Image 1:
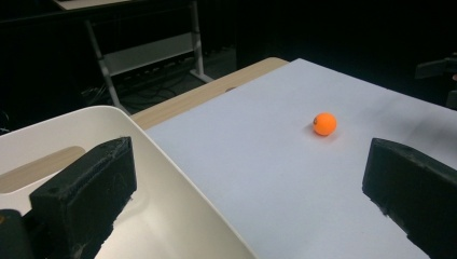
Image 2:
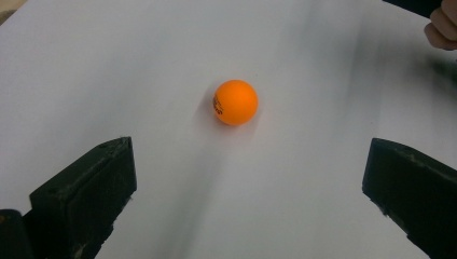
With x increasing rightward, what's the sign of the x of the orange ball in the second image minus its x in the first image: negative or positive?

negative

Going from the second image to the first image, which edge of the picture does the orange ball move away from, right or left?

left

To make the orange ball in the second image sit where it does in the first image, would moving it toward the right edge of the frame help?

yes

